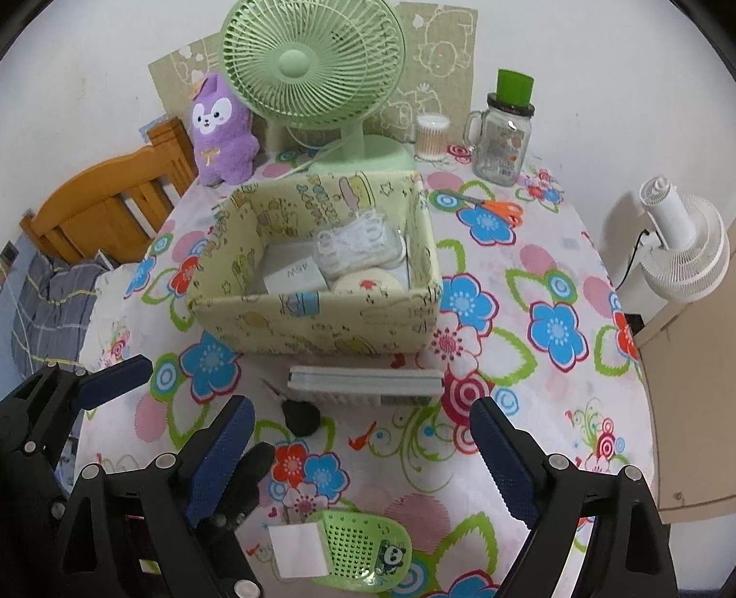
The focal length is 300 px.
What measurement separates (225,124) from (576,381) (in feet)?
1.97

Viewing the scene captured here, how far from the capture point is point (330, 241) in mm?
303

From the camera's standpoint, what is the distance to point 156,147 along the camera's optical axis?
0.44 metres

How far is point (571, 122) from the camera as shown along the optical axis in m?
0.41

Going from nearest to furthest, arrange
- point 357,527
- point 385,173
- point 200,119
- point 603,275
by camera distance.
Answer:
1. point 357,527
2. point 385,173
3. point 603,275
4. point 200,119

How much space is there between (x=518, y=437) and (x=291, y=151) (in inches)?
23.08

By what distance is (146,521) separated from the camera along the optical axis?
0.04 m

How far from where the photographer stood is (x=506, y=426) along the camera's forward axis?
86 mm

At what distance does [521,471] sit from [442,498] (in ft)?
0.56

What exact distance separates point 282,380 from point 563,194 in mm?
513

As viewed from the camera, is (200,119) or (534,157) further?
(534,157)

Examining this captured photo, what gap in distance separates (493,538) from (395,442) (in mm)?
126

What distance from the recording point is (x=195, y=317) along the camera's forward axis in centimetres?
20.7

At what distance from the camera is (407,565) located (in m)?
0.16

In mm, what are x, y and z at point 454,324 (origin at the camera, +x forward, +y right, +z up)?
(285, 86, -24)

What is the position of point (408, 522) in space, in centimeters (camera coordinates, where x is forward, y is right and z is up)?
(18.6, 3.4, -17.7)

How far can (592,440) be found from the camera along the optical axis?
0.20 meters

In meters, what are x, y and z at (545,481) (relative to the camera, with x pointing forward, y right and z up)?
(0.059, 0.050, -0.049)

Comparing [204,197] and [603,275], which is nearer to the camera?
[603,275]

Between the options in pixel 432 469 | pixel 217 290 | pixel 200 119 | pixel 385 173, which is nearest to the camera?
pixel 432 469

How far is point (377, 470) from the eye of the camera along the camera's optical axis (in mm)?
213

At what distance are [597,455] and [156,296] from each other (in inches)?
22.12

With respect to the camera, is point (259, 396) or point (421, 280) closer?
point (421, 280)
